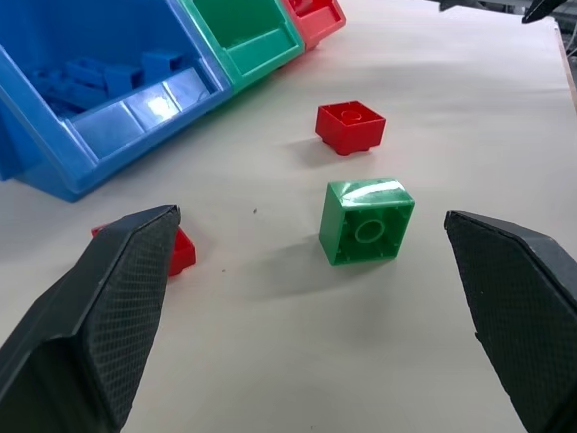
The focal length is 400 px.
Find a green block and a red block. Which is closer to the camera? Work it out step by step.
Green block: pixel (367, 212), depth ≈ 15.8 cm
Red block: pixel (347, 125), depth ≈ 25.1 cm
Depths: 15.8 < 25.1
Answer: green block
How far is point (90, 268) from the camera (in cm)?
6.7
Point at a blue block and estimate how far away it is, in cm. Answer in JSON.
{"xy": [87, 72], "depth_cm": 26.2}
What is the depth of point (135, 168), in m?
0.222
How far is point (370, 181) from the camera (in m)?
0.170
